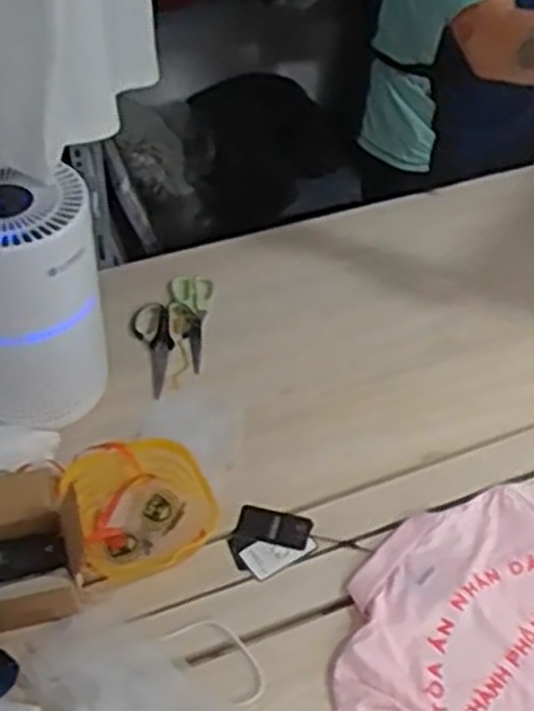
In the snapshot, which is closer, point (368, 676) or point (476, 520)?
point (368, 676)

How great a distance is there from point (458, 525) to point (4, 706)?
560 mm

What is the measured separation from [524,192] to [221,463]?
34.03 inches

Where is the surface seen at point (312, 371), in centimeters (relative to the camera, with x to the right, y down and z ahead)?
(6.5, 2.4, 128.0)

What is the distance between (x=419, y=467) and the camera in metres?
1.17

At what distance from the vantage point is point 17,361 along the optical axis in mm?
1086

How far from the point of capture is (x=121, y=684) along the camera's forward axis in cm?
94.0

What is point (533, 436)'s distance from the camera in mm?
1210

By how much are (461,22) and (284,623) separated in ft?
2.57

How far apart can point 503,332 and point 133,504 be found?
622 mm

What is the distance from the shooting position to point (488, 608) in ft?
3.37

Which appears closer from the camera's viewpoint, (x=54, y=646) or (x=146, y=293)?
(x=54, y=646)

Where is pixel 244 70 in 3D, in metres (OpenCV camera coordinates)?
(-0.061, -0.772, 2.477)

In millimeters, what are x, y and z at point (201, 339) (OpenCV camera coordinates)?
(-96, -23, 1313)

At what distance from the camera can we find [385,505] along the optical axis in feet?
3.68

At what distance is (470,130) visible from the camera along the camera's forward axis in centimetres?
154.6

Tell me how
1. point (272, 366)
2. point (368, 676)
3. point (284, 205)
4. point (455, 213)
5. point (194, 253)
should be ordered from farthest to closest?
1. point (284, 205)
2. point (455, 213)
3. point (194, 253)
4. point (272, 366)
5. point (368, 676)

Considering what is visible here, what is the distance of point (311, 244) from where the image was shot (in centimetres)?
148.0

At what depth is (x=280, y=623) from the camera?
1012mm

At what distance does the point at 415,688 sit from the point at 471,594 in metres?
0.14

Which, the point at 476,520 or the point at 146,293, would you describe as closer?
the point at 476,520

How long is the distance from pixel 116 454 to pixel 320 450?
27.5 cm

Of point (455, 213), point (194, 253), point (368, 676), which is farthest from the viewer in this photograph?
point (455, 213)
